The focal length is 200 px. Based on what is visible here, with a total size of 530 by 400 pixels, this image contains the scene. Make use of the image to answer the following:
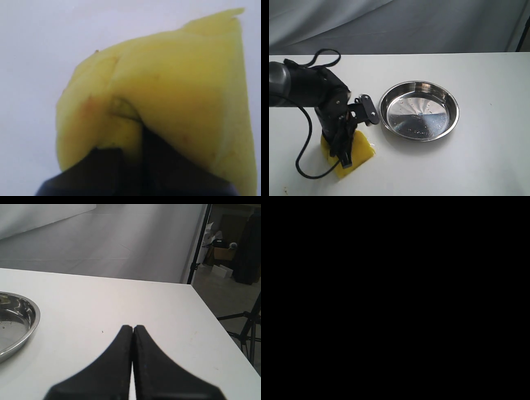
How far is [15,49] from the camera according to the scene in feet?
0.420

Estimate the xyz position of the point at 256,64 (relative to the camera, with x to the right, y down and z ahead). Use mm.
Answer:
(67, -13, 107)

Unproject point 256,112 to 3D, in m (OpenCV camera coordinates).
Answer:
(0.073, 0.014, 0.117)

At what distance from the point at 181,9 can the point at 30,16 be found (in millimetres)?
85

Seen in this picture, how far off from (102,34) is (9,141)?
119mm

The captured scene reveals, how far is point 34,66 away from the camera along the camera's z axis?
131 millimetres

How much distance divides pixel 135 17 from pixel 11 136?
133 mm

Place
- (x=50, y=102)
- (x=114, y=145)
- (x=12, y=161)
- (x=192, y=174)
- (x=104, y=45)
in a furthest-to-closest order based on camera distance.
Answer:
(x=12, y=161) → (x=50, y=102) → (x=104, y=45) → (x=114, y=145) → (x=192, y=174)

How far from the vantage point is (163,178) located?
0.198 ft

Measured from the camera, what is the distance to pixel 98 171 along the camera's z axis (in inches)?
2.61

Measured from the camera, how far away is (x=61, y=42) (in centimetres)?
12.1

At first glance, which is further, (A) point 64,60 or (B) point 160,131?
(A) point 64,60

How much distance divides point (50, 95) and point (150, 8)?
86 millimetres

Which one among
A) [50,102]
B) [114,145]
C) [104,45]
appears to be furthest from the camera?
[50,102]

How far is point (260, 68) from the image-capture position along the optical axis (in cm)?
10.7

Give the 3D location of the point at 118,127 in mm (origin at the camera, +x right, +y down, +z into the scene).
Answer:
(-5, 17, 91)

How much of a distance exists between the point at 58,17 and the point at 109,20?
1.17 inches

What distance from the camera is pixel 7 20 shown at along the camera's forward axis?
0.398 feet

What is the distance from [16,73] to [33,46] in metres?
0.025

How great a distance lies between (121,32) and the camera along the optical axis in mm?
112

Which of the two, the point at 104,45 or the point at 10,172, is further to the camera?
the point at 10,172

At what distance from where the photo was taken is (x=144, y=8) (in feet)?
0.346

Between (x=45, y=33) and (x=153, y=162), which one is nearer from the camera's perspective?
(x=153, y=162)
